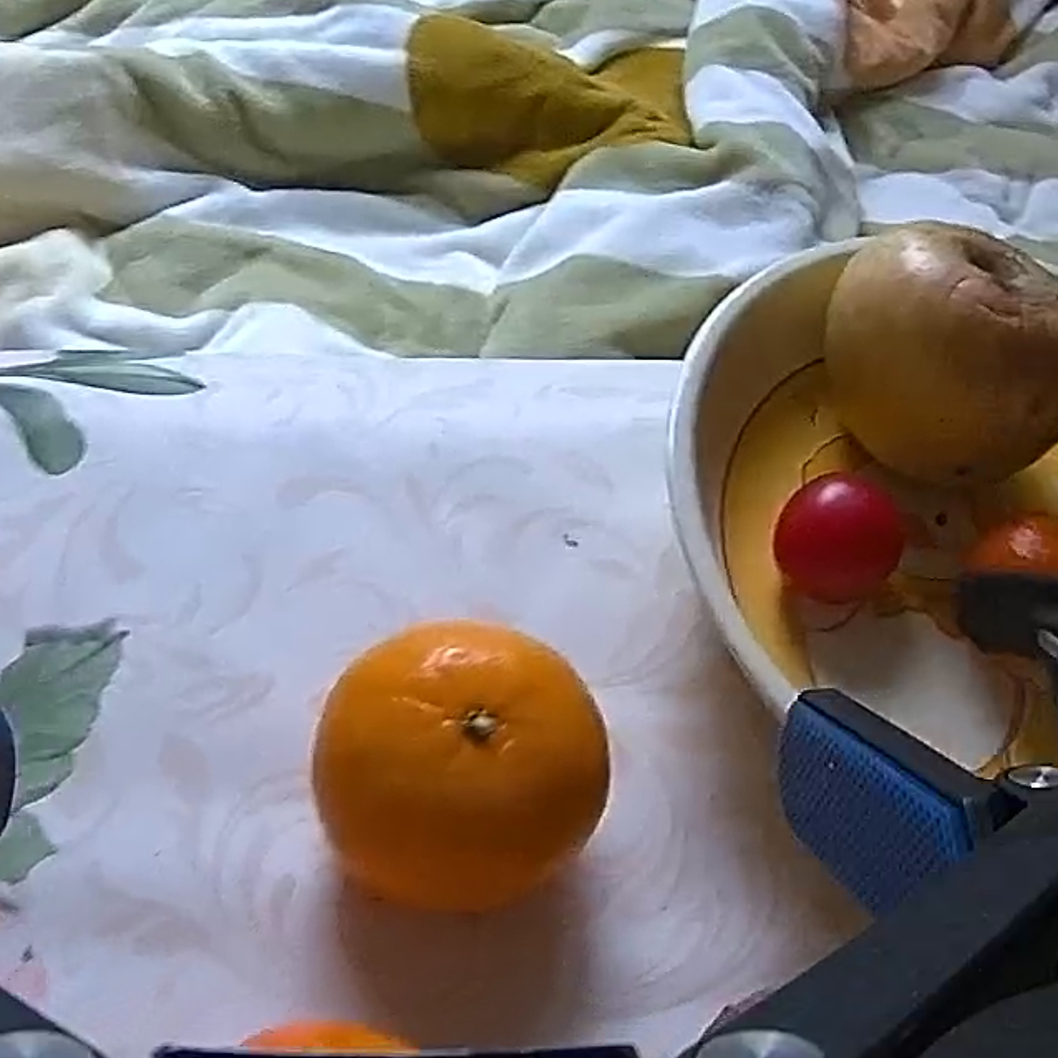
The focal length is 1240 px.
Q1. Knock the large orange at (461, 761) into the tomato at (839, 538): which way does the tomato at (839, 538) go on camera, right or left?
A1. right

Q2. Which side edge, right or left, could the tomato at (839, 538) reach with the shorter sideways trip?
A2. right

